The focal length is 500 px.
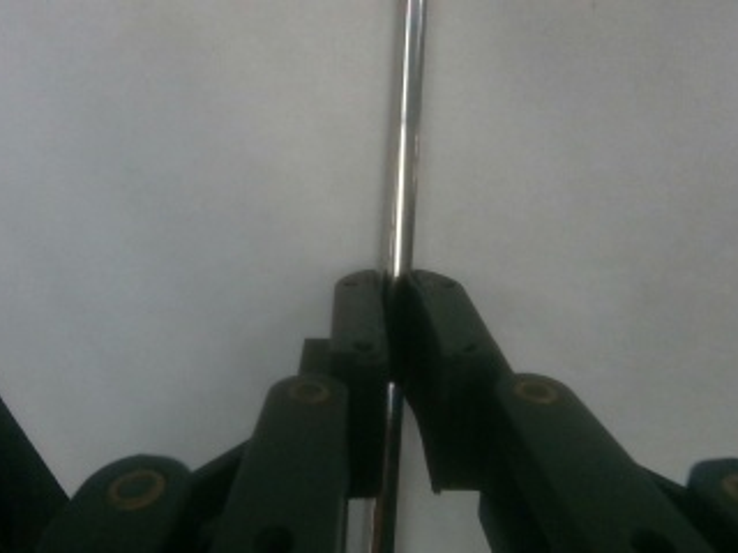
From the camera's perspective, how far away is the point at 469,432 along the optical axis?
2.85 inches

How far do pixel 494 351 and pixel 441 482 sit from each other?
0.83 inches

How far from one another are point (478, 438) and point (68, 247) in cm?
9.3

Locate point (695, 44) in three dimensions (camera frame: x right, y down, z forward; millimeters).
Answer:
(68, -48, 106)

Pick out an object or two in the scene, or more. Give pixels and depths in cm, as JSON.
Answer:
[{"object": "thin metal rod", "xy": [407, 127], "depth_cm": 10.7}]

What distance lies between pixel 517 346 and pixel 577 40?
0.066 metres

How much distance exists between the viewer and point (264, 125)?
10.6 centimetres

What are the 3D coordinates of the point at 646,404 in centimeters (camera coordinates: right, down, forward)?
(6.3, 2.9, 11.5)

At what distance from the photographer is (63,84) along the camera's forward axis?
0.338 feet

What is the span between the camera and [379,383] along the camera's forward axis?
0.071 m

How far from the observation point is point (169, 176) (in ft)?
0.348

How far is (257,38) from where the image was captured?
0.340 feet

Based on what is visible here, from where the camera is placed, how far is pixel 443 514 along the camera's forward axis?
0.383ft

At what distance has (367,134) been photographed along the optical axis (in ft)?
0.350

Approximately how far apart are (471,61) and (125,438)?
11.3cm
